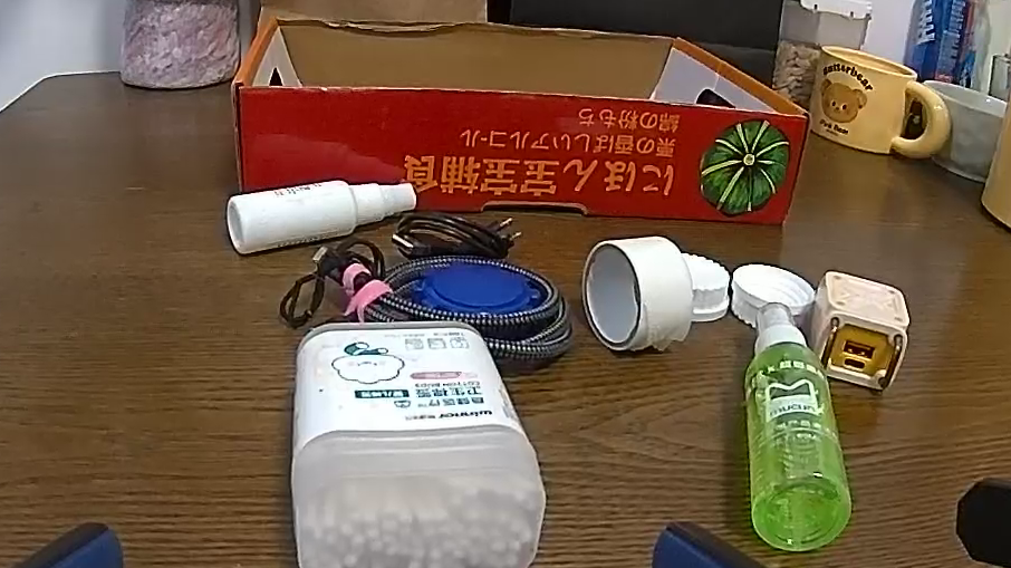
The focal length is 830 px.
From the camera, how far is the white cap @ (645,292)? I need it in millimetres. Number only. 312
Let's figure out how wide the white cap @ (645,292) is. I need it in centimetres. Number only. 4.4
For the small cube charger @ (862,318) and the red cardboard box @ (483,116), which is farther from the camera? red cardboard box
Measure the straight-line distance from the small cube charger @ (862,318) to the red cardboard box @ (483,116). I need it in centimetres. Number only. 21.8
